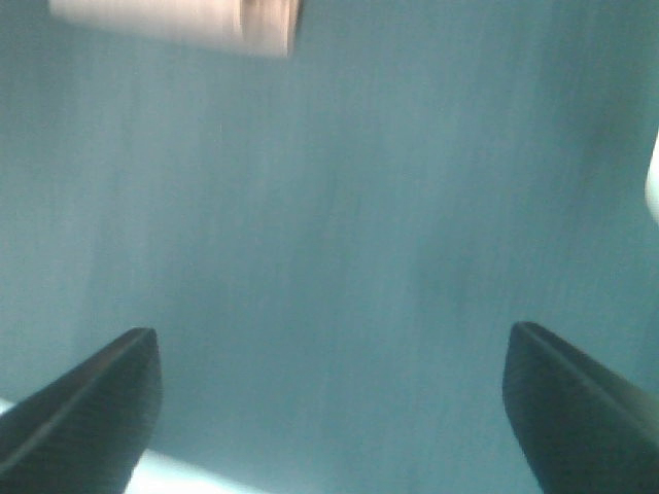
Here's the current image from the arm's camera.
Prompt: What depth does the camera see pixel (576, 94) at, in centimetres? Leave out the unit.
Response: 34.2

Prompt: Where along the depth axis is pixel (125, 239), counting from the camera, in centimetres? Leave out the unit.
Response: 38.6

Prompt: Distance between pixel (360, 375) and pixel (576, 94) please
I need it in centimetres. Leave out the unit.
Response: 24.1

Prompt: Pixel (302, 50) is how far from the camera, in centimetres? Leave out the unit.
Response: 36.1

